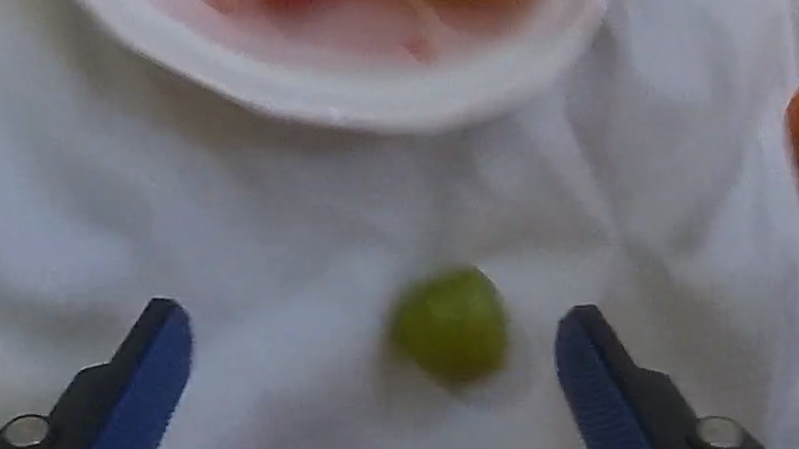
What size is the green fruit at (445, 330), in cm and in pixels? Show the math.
Real size: about 3.0 cm
Endpoints: (397, 347), (505, 311)
Size in pixels = sqrt((505 - 397)^2 + (347 - 311)^2) = 114 px
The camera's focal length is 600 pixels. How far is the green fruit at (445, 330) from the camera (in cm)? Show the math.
Depth = focal length * real size / size in pixels = 600 * 3.0 / 114 = 15.8 cm
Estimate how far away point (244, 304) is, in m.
0.147
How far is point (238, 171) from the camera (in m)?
0.150
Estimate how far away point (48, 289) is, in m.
0.127
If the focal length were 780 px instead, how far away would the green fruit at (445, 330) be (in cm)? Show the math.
Depth = focal length * real size / size in pixels = 780 * 3.0 / 114 = 20.5 cm
